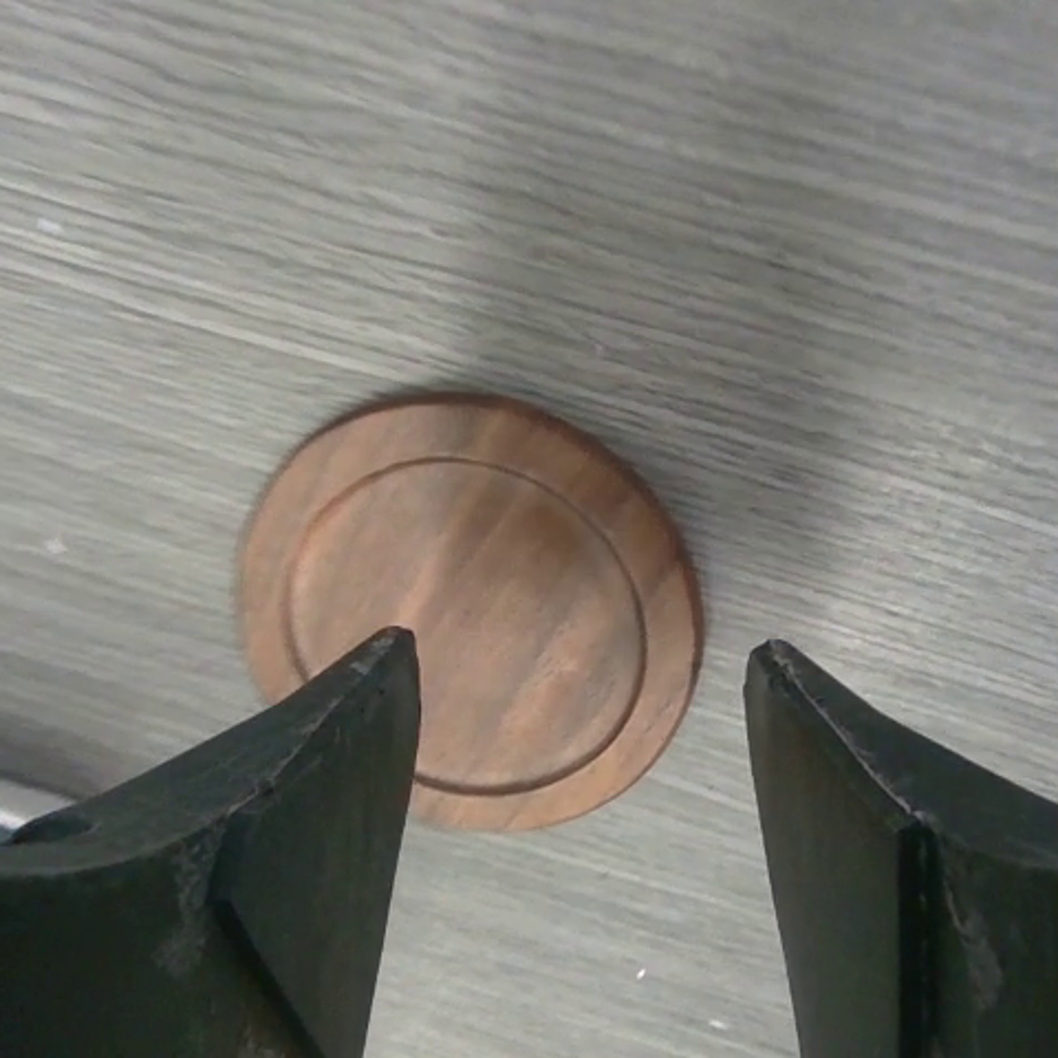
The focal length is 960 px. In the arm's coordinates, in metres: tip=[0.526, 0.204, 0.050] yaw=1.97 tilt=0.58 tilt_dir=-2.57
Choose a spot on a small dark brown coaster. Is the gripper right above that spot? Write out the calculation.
Small dark brown coaster: at (457, 523)
Spot straight below the gripper: (597, 600)
Offset right in the image ≈ -0.026 m
Offset up in the image ≈ 0.013 m
Image right, in the arm's axes = (cos(yaw), sin(yaw)) = (cos(1.97), sin(1.97)) = (-0.389, 0.921)
Image up, in the arm's axes = (-sin(yaw), cos(yaw)) = (-0.921, -0.389)
Move = offset right × image right + offset up × image up = -0.026 × (-0.389, 0.921) + 0.013 × (-0.921, -0.389) = (-0.002, -0.029) m
Goal = tip + move = (0.526, 0.204) + (-0.002, -0.029) = (0.524, 0.175) m
Length of the move = √((-0.002)² + (-0.029)²) = 0.029 m
Lined up (within 0.02 m)? 0.029 ≥ 0.02, so no
